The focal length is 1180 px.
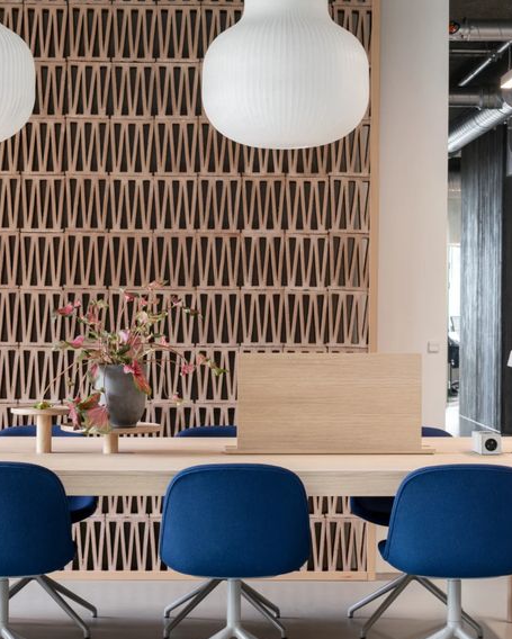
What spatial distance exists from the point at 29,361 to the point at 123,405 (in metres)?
1.80

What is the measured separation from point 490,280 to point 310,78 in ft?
33.7

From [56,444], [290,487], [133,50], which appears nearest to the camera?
[290,487]

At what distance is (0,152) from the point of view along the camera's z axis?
641 cm

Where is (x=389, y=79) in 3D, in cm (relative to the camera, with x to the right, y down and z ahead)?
(75, -134, 655)

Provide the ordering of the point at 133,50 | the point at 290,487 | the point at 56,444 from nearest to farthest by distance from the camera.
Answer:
the point at 290,487 → the point at 56,444 → the point at 133,50

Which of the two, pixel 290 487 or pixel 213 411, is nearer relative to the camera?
pixel 290 487

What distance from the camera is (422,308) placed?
6599 mm

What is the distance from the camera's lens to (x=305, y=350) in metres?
6.48

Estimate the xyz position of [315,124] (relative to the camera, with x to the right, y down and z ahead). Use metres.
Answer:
(0.23, -0.74, 4.43)

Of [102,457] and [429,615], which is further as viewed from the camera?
[429,615]

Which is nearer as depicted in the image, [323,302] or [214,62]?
[214,62]

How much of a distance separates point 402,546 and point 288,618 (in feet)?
4.63

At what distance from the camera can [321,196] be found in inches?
255

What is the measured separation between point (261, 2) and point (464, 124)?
873cm

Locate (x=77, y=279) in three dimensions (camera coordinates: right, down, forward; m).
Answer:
(-0.98, -0.22, 6.48)

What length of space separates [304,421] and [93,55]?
8.86 feet

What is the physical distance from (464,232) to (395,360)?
447 inches

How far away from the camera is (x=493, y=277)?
1407cm

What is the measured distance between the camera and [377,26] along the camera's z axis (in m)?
6.38

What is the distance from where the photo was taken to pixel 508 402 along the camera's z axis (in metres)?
13.6

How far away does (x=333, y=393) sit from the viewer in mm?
4835

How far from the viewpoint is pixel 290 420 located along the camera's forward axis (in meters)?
4.83
